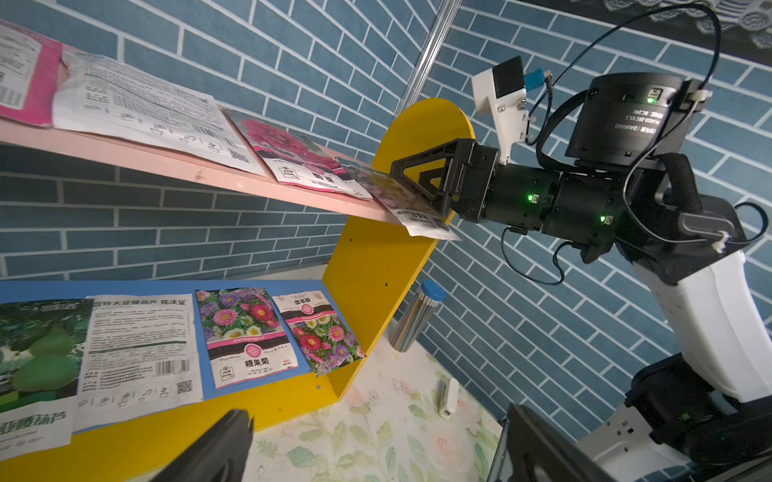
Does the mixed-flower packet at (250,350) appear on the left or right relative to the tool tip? left
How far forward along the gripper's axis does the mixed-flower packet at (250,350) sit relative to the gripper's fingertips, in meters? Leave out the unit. 0.235
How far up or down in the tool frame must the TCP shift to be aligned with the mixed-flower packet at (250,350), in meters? down 0.204
